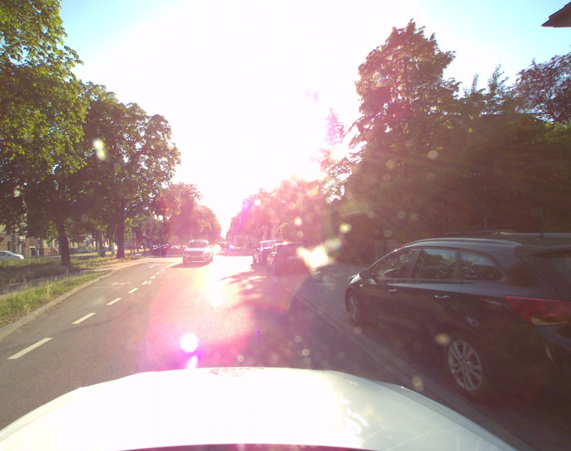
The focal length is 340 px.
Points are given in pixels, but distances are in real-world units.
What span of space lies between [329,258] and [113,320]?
16615mm

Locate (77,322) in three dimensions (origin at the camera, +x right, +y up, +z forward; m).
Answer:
(-4.07, -1.87, 5.95)

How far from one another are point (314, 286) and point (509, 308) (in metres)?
7.69

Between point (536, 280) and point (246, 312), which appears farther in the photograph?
point (246, 312)

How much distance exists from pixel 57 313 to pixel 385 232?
1295 cm

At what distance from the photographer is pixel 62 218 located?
607 inches

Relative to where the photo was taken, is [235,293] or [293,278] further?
[293,278]

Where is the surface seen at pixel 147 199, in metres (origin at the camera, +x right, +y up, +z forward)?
(-12.41, 2.31, 28.51)

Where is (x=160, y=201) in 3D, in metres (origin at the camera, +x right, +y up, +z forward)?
(-10.99, 2.06, 28.21)

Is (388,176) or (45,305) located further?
(388,176)

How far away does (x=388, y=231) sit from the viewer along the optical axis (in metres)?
15.2

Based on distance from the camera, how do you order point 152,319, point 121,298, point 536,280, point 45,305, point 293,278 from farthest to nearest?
point 293,278 > point 121,298 > point 45,305 > point 152,319 > point 536,280

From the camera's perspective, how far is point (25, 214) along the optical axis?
14.9 m

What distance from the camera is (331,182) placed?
34.7 metres

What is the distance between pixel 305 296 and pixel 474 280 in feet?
19.1

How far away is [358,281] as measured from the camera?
5820 mm

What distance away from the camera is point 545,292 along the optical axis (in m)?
2.86

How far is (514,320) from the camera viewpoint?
116 inches

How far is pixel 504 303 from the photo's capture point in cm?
307

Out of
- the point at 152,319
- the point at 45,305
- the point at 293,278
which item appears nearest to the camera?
the point at 152,319

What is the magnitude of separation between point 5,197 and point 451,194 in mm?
21277

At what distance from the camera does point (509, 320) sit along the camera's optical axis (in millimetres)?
2972

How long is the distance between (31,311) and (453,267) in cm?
764
